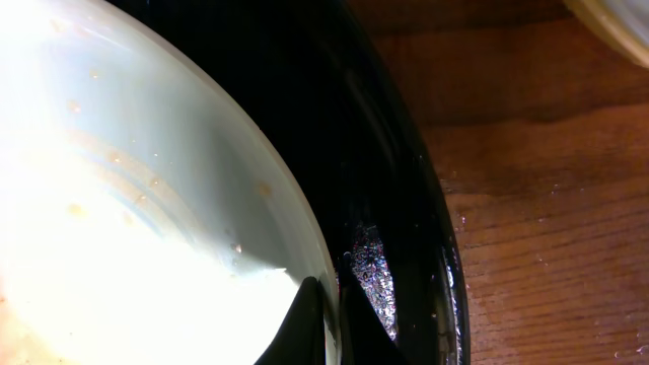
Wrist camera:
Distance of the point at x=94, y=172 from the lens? approx. 9.9 cm
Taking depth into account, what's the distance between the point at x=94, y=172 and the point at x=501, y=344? approx. 14.5 cm
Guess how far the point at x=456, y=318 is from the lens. approx. 10.8 cm
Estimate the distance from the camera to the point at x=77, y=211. approx. 10.3 cm
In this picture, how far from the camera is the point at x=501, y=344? approx. 11.4 cm
